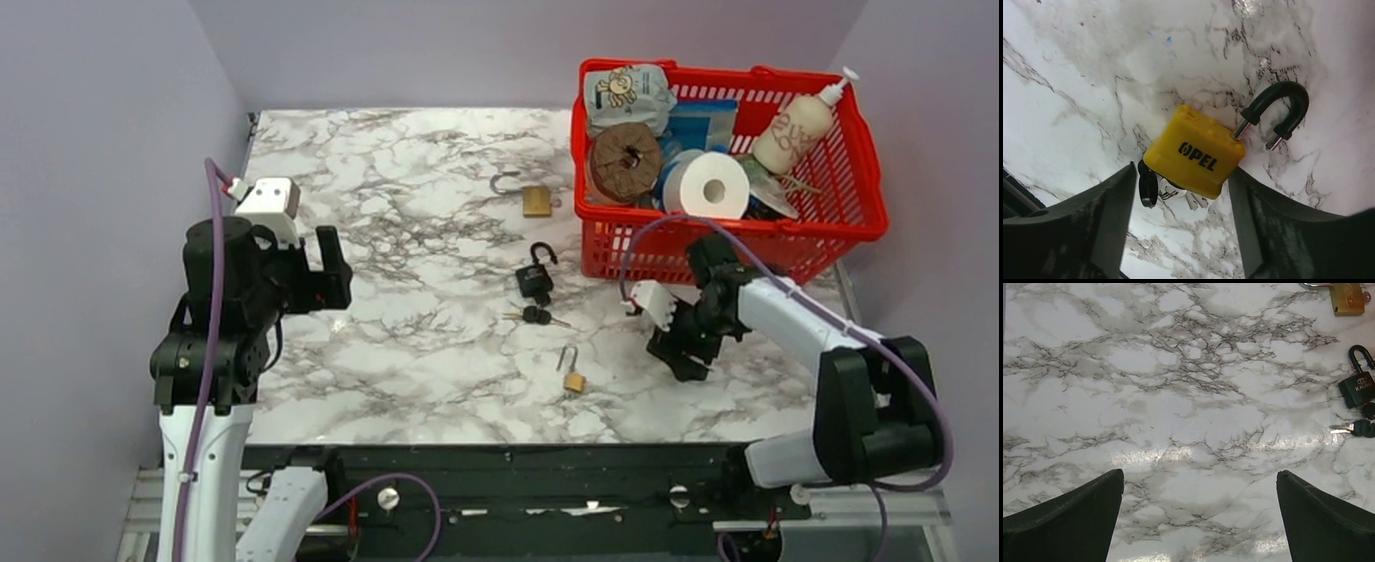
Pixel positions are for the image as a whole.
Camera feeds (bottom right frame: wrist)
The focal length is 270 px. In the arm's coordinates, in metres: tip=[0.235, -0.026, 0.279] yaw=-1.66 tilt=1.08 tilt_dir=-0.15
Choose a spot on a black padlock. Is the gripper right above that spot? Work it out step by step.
Black padlock: at (1360, 388)
Going straight down, the gripper lands at: (1186, 488)
Gap right in the picture ≈ 0.275 m
Gap up in the picture ≈ 0.157 m
Picture right, in the arm's axes = (cos(yaw), sin(yaw)) = (cos(-1.66), sin(-1.66)) = (-0.089, -0.996)
Picture up, in the arm's axes = (-sin(yaw), cos(yaw)) = (0.996, -0.089)
Move = gap right × picture right + gap up × picture up = 0.275 × (-0.089, -0.996) + 0.157 × (0.996, -0.089) = (0.132, -0.288) m
Goal = tip + move = (0.235, -0.026) + (0.132, -0.288) = (0.367, -0.314) m
Length of the move = √(0.132² + (-0.288)²) = 0.317 m
Lined up (within 0.02 m)? 0.317 ≥ 0.02, so no
